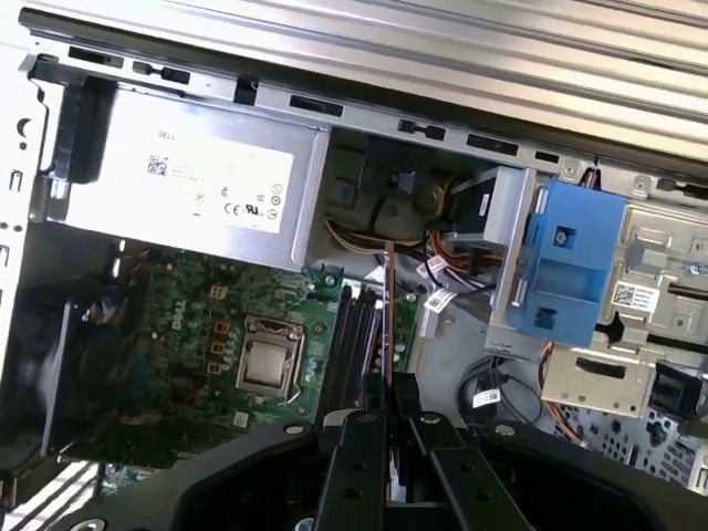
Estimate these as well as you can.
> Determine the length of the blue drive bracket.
80 mm
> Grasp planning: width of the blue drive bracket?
45 mm
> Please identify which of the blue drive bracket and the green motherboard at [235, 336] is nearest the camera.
The blue drive bracket
